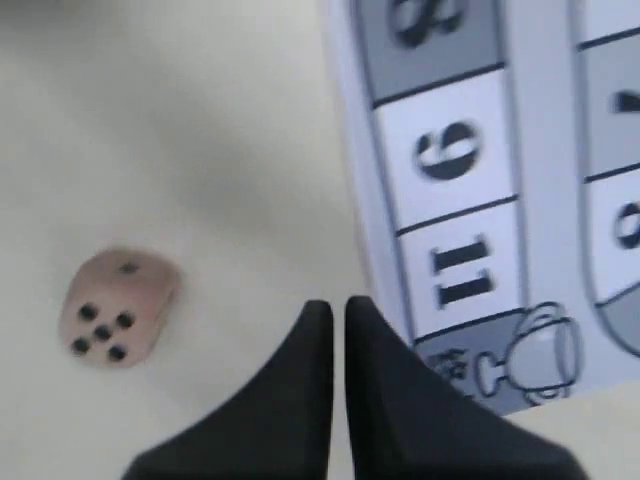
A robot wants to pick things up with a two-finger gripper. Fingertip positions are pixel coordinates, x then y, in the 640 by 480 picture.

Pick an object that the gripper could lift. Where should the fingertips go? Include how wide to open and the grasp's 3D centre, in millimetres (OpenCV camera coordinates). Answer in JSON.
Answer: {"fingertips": [[49, 271], [197, 320]], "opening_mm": 53, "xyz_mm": [-70, 28, 179]}

